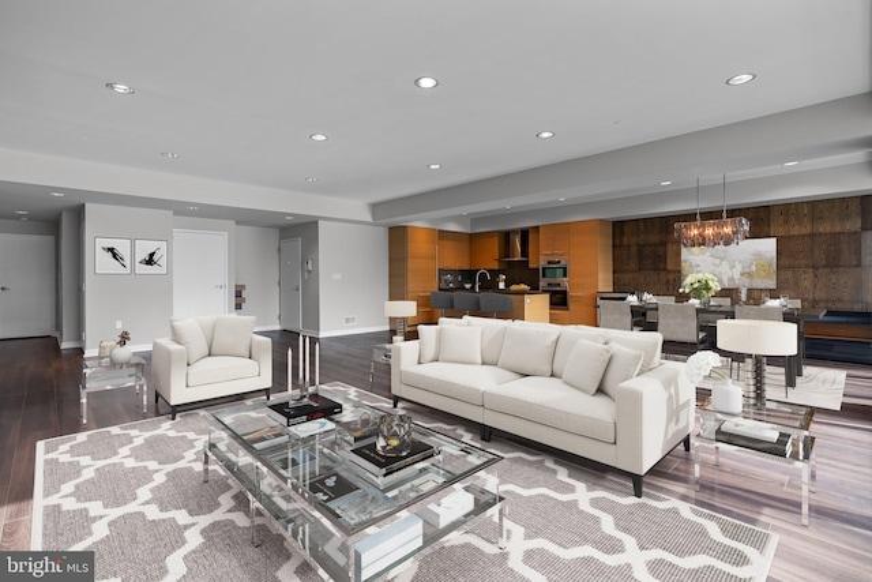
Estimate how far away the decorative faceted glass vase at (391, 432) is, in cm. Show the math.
Edge pixels: (393, 412), (393, 457)
Real size ≈ 21.8 cm
Size in the image = 457 - 412 = 45 px
Focal length ≈ 440 px
Distance = focal length · real size / size in the image = 440 · 21.8 / 45 = 213.2 cm
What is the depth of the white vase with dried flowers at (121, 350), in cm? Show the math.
Edge pixels: (128, 331), (112, 365)
Real size ≈ 34.2 cm
Size in the image = √((128 - 112)² + (365 - 331)²) = 38 px
Distance = focal length · real size / size in the image = 440 · 34.2 / 38 = 396.0 cm
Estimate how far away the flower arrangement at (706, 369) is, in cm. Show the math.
Edge pixels: (685, 370), (723, 363)
Real size ≈ 22.4 cm
Size in the image = √((723 - 685)² + (370 - 363)²) = 39 px
Distance = focal length · real size / size in the image = 440 · 22.4 / 39 = 252.7 cm
